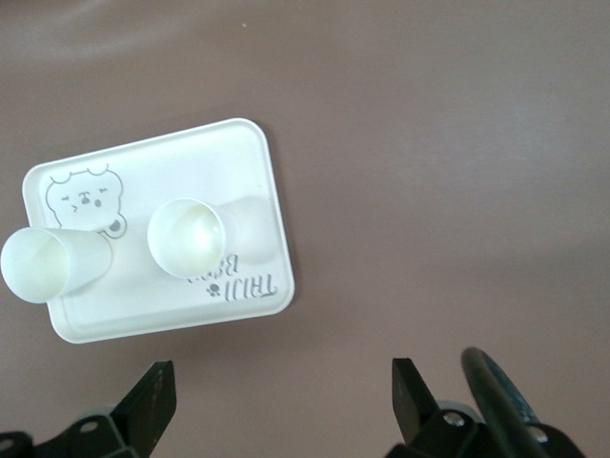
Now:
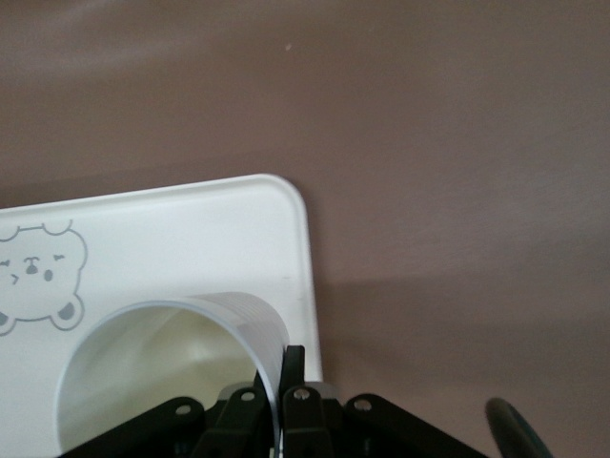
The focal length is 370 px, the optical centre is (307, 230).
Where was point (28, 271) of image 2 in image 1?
[83, 202]
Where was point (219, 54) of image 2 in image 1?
[195, 34]
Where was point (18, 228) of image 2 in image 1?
[70, 173]
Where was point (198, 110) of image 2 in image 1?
[185, 76]
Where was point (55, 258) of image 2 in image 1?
[101, 191]
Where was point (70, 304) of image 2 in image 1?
[116, 221]
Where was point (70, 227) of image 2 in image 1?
[107, 168]
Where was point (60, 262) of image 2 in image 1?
[105, 193]
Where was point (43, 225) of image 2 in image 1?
[88, 169]
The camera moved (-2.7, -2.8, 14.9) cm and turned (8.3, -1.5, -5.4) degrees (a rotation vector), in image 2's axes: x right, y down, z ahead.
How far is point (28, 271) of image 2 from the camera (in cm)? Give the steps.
Match in image 1: (83, 202)
Lens distortion: small
Corrected for the turn = (83, 202) rotated by (-8.3, 1.5, 5.4) degrees = (98, 236)
Shift in x = 98 - 28 = 70 px
Pixels from centre = 98 - 307 = -209 px
Depth = (focal length × move right - pixels from centre × move ahead) / shift = (370 × (-2.7) - (-209) × 14.9) / 70 = (-999 - (-3114.1)) / 70 = 2115.1 / 70 = 30.2 cm
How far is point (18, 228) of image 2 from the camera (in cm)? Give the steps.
Match in image 1: (70, 173)
Lens distortion: small
Corrected for the turn = (70, 173) rotated by (-8.3, 1.5, 5.4) degrees = (91, 207)
Shift in x = 91 - 18 = 73 px
Pixels from centre = 91 - 307 = -216 px
Depth = (focal length × move right - pixels from centre × move ahead) / shift = (370 × (-2.7) - (-216) × 14.9) / 73 = (-999 - (-3218.4)) / 73 = 2219.4 / 73 = 30.4 cm
